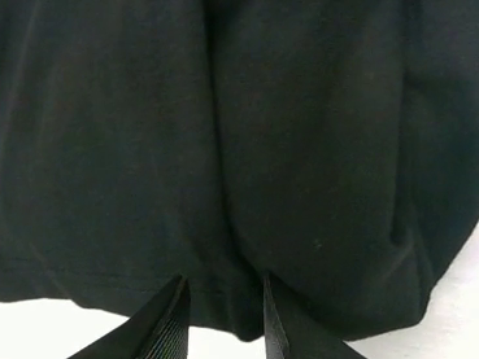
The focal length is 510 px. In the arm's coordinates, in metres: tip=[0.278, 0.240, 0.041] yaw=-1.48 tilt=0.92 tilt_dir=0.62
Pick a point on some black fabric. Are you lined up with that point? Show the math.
Black fabric: pixel (100, 104)
Going straight down, the gripper lands at: (240, 280)
Offset right in the picture ~ -0.046 m
Offset up in the picture ~ 0.055 m
Picture right, in the arm's axes = (cos(yaw), sin(yaw)) = (cos(-1.48), sin(-1.48)) = (0.091, -0.996)
Picture up, in the arm's axes = (-sin(yaw), cos(yaw)) = (0.996, 0.091)
Move = offset right * picture right + offset up * picture up = -0.046 * (0.091, -0.996) + 0.055 * (0.996, 0.091) = (0.051, 0.051) m
Target = tip + move = (0.278, 0.240) + (0.051, 0.051) = (0.329, 0.291) m
Length of the move = sqrt(0.051**2 + 0.051**2) = 0.072 m
Lined up (within 0.02 m)? 0.072 >= 0.02, so no
